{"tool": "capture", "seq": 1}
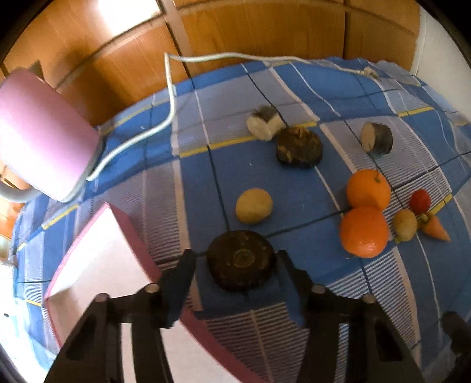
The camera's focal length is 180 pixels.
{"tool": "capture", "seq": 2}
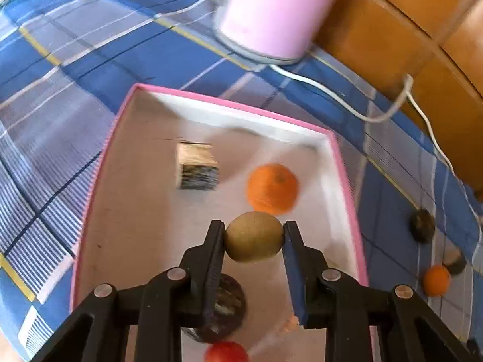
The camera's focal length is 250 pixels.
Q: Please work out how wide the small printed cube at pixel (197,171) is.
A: about 0.026m
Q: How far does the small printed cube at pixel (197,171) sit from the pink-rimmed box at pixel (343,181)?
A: about 0.125m
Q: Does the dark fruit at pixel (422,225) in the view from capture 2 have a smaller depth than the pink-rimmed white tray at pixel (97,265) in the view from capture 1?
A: no
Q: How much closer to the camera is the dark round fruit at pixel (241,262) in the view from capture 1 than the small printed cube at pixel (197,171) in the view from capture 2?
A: 0.044m
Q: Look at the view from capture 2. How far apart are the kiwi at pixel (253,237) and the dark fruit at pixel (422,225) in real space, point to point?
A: about 0.262m
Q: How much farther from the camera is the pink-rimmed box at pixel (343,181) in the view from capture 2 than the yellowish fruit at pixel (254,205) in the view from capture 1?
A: 0.073m
